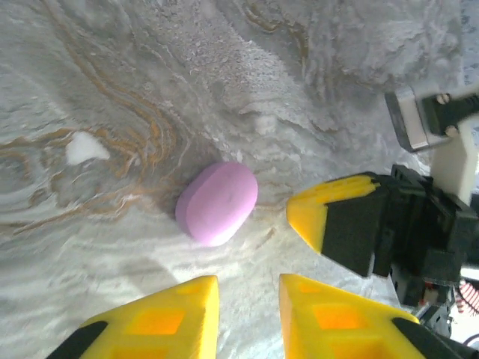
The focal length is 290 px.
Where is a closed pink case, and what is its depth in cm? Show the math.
Location: (217, 202)
Edge pixels: (189, 235), (247, 167)
Span in the image = √((247 - 189)² + (235 - 167)²) = 89 px
Real span ≈ 5.9 cm
Depth = focal length · real span / span in the image = 290 · 5.9 / 89 = 19.2 cm
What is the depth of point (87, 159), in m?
0.164
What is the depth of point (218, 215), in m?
0.184
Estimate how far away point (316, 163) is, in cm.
27.7
